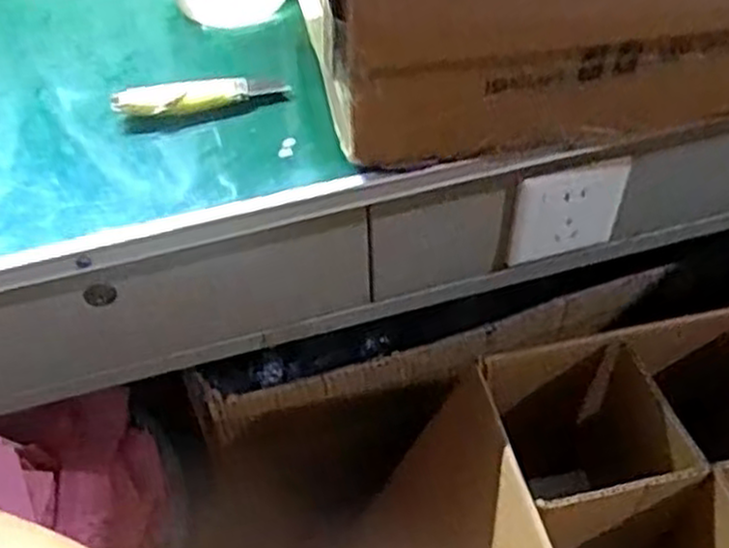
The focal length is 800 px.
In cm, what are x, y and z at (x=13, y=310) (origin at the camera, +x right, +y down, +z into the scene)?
(-22.9, 2.4, 50.2)

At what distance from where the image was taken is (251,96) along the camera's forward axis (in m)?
0.533

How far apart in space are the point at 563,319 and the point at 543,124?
0.279 meters

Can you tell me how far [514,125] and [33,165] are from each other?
0.300m

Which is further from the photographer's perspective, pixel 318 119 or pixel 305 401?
pixel 305 401

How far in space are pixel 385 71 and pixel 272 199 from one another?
0.099 m

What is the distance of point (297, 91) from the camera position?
21.11 inches

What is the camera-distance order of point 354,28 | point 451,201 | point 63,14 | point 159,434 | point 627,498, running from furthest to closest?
point 159,434, point 63,14, point 451,201, point 627,498, point 354,28

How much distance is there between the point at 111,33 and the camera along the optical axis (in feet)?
1.961

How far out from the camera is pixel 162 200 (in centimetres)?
47.8

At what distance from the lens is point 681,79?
1.573 ft

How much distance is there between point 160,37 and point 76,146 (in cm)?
13.3

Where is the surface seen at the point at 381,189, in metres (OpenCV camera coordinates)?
(0.010, -0.051, 0.487)

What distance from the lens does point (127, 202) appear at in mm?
474

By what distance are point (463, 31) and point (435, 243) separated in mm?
175

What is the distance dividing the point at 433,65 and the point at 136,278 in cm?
22.9

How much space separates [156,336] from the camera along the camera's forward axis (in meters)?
0.558

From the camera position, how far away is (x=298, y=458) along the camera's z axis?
70.5cm

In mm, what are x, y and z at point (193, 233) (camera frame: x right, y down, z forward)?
(-101, -24, 464)

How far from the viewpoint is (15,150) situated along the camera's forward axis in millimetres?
510

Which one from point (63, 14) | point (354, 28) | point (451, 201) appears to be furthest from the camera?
point (63, 14)

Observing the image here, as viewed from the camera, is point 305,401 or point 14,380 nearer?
point 14,380

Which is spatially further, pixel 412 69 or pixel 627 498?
pixel 627 498
